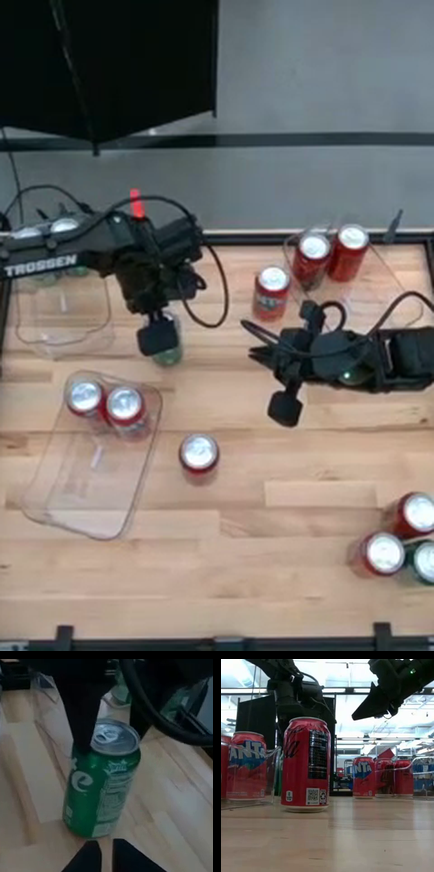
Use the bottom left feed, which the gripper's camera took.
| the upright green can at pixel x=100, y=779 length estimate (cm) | 13.1 |
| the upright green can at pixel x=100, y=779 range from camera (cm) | 26.9 |
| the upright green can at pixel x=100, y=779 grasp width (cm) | 5.9 |
